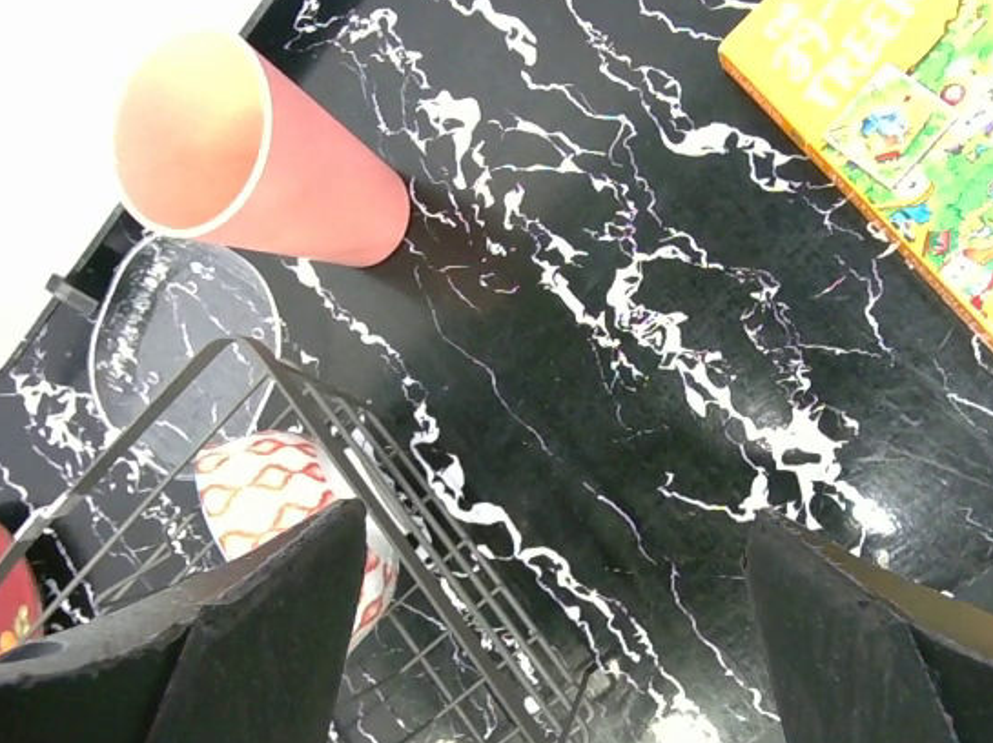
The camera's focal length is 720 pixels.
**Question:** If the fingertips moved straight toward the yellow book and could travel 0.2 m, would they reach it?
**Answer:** No

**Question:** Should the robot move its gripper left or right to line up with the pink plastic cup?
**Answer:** Left

